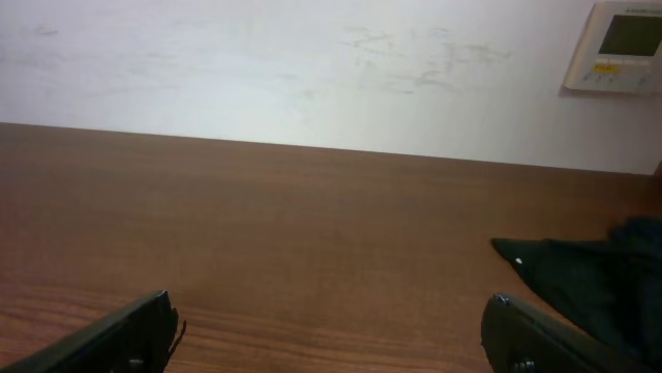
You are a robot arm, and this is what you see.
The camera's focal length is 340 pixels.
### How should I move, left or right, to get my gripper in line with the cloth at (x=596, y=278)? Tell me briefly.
My answer: right.

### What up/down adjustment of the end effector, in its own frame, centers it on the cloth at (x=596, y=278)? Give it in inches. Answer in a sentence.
You'd move 6.2in down.

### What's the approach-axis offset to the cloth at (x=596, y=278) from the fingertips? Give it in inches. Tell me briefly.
About 7.9in along the axis.

